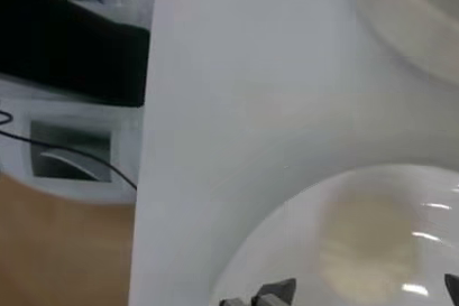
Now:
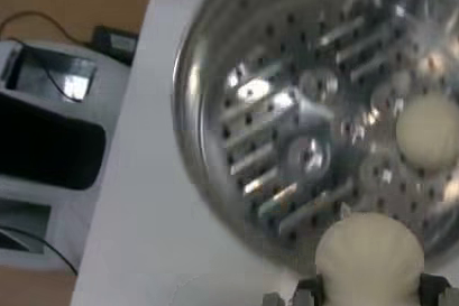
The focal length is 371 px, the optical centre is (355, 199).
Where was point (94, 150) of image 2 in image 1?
[146, 58]
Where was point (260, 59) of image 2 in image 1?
out of view
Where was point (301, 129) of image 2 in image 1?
out of view
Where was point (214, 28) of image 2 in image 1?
out of view
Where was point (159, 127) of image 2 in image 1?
out of view
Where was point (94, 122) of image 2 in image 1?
[140, 26]
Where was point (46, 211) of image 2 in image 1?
[106, 135]
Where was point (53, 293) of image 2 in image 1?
[129, 232]
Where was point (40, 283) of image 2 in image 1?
[115, 222]
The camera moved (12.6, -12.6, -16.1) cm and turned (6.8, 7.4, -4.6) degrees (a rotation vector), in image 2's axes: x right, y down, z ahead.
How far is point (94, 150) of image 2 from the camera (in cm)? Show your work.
In image 1: (146, 58)
Lens distortion: small
Without the rotation = (146, 58) rotated by (-6.8, -7.4, 4.6) degrees = (99, 78)
Shift in y = 78 - 150 = -72 px
Pixels from centre = 78 - 199 = -121 px
Depth = (focal length × move down - pixels from centre × move ahead) / shift = (371 × (-12.6) - (-121) × (-16.1)) / (-72) = (-4674.6 - 1948.1) / (-72) = -6622.7 / (-72) = 92.0 cm
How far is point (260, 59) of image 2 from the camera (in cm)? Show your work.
In image 1: out of view, so can't triangulate
Depth by eye ≈ 36.6 cm
